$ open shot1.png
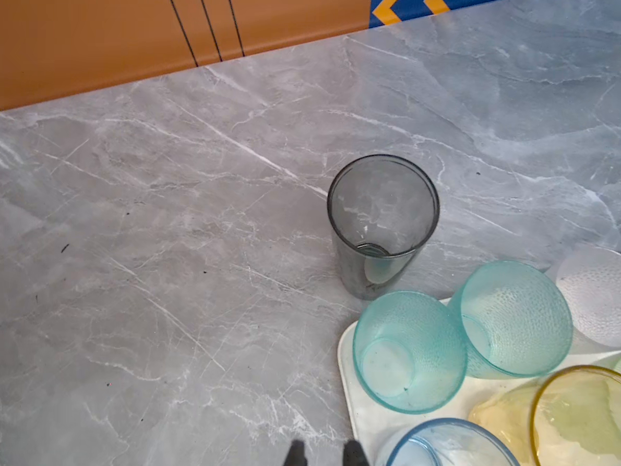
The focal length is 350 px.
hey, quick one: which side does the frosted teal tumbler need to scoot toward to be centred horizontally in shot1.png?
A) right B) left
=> B
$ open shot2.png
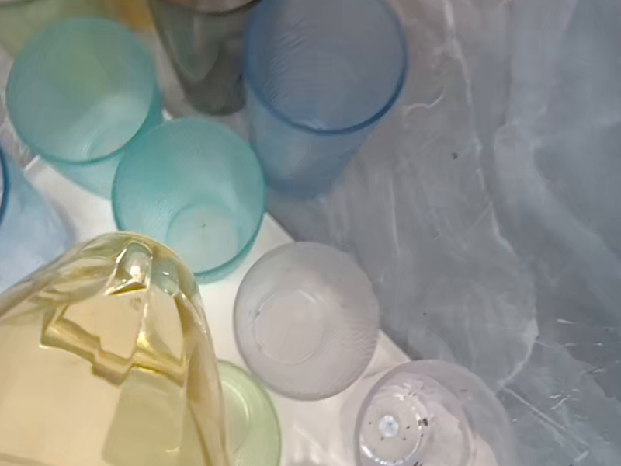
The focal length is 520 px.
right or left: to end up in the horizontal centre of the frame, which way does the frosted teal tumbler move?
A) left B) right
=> B
